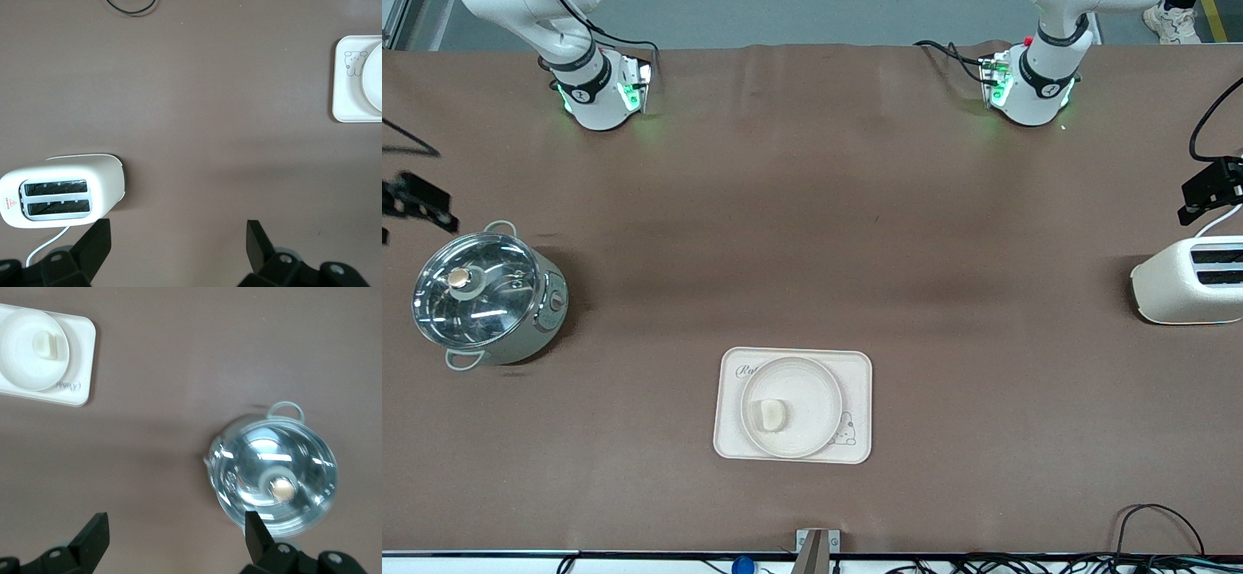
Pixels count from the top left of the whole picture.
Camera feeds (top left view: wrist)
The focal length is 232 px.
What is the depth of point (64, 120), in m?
0.600
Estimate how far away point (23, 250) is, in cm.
62.6
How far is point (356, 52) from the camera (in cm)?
59.5
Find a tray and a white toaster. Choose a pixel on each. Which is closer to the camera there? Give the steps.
Tray: at (349, 105), depth ≈ 60.8 cm
White toaster: at (59, 195), depth ≈ 48.1 cm
Depths: 48.1 < 60.8
Answer: white toaster
